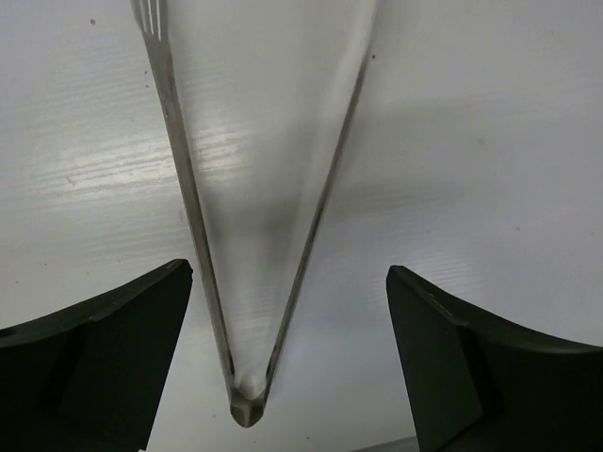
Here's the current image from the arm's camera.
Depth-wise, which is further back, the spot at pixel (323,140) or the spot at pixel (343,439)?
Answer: the spot at pixel (343,439)
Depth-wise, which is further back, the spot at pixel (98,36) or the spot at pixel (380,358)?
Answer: the spot at pixel (380,358)
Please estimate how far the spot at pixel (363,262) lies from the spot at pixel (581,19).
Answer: around 193mm
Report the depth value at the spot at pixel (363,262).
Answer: around 231mm
